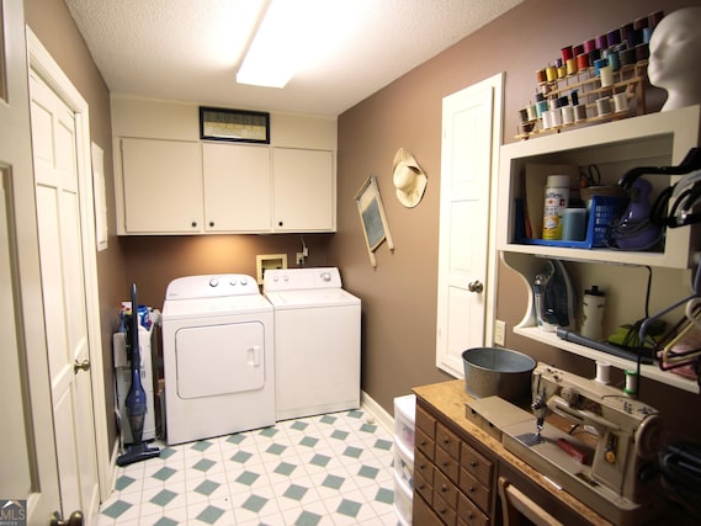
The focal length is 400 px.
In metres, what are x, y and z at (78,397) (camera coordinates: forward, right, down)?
(1.79, -1.24, 0.61)

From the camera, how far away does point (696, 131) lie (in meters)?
0.94

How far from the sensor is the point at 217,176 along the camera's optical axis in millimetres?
3280

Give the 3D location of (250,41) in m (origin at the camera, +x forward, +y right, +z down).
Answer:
(2.09, -0.53, -1.18)

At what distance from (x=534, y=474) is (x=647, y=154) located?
1.04 metres

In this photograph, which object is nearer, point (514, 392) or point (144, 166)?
point (514, 392)

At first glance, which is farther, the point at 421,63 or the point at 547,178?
the point at 421,63

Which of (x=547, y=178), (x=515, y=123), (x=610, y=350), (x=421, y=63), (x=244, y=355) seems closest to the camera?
(x=610, y=350)

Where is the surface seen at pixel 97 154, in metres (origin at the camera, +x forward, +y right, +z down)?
(2.33, -1.50, -0.64)

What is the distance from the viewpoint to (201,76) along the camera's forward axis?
2.61 metres

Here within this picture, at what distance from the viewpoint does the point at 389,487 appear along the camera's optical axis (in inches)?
92.1

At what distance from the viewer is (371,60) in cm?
234

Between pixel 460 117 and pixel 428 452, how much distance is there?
162 cm

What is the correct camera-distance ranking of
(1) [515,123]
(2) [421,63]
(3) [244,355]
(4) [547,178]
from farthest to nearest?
(3) [244,355], (2) [421,63], (1) [515,123], (4) [547,178]

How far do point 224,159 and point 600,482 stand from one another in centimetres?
316

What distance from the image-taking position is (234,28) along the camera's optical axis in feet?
6.41

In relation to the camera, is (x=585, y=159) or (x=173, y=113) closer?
(x=585, y=159)

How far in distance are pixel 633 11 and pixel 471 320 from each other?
1375mm

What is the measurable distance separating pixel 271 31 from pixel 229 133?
5.08ft

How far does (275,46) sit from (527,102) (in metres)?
1.25

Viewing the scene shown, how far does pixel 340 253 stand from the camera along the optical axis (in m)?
3.69

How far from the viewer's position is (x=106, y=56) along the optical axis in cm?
226

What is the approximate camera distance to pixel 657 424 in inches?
39.3
